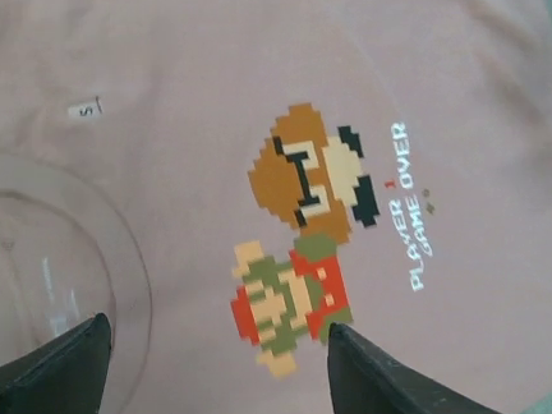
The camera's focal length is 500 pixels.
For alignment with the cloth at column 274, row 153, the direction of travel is right.
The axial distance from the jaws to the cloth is 0.21 m.
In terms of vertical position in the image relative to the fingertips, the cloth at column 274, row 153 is further up.
